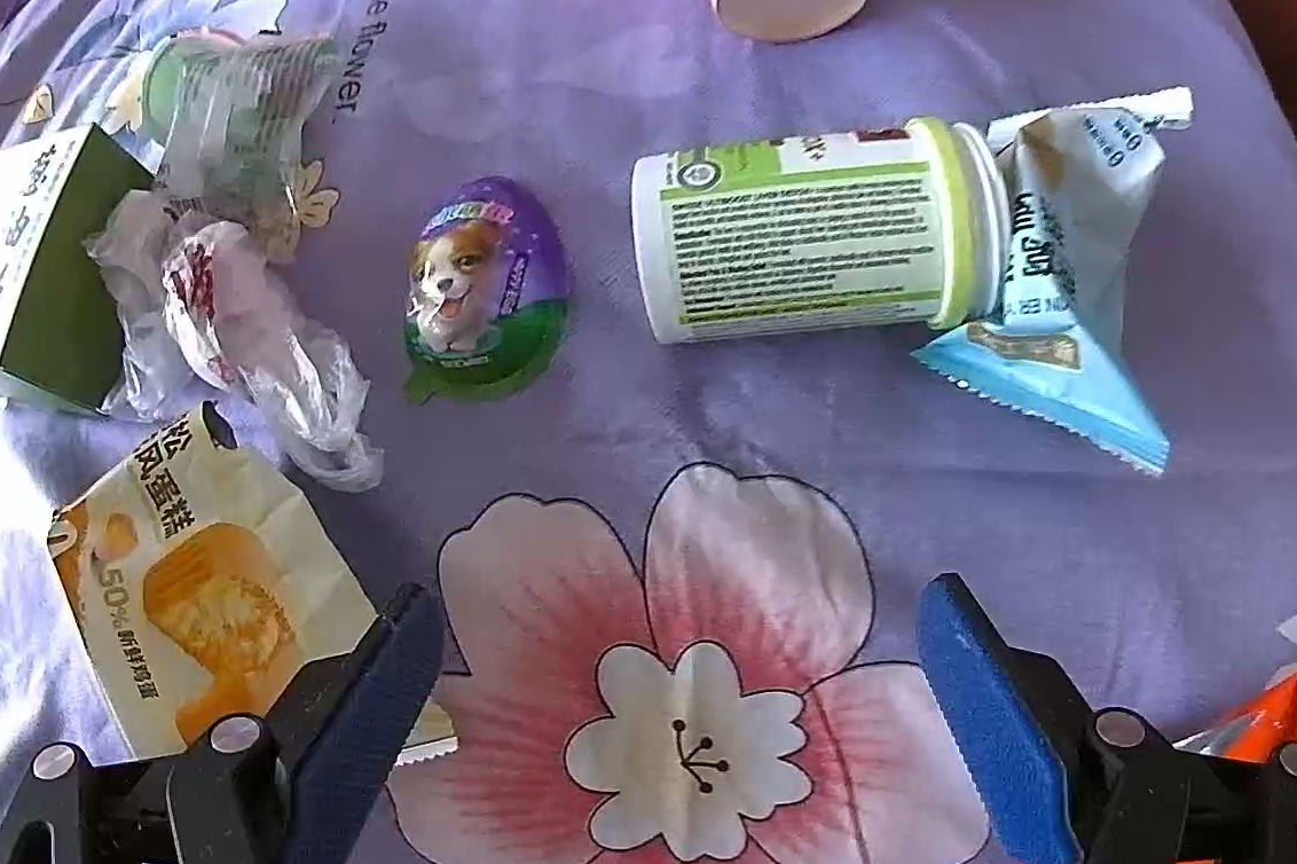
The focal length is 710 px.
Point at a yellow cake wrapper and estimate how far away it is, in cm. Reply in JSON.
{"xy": [198, 583], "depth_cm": 15.1}
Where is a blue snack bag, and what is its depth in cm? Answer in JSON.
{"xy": [1058, 274], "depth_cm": 14.4}
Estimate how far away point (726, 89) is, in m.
0.221
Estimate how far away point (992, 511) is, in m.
0.177
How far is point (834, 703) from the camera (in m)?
0.169
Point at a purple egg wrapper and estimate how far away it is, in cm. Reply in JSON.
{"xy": [485, 285], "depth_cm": 18.3}
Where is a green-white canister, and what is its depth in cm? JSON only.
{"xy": [806, 245], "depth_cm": 15.5}
